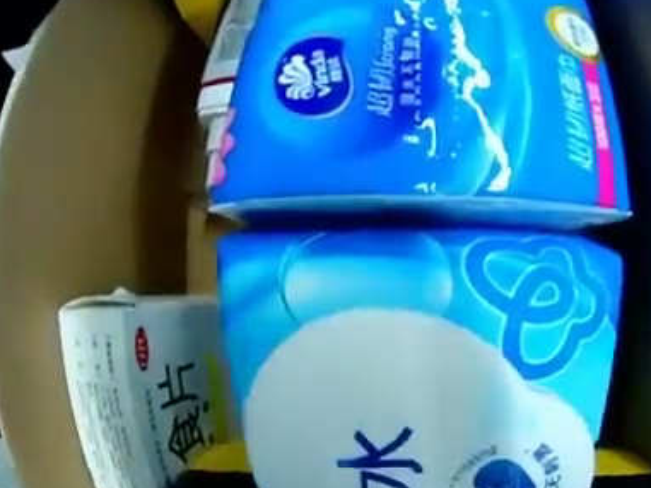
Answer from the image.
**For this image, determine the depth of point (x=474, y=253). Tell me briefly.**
In camera coordinates, point (x=474, y=253) has a depth of 67 millimetres.

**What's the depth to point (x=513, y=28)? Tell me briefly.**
The camera sees point (x=513, y=28) at a depth of 64 millimetres.

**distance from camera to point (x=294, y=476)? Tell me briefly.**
The distance from the camera to point (x=294, y=476) is 59 millimetres.

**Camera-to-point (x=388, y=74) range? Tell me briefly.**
From the lens, point (x=388, y=74) is about 67 millimetres away.

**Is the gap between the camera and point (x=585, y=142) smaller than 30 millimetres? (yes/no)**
No.

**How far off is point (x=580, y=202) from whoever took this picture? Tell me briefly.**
The camera's distance to point (x=580, y=202) comes out to 59 millimetres.

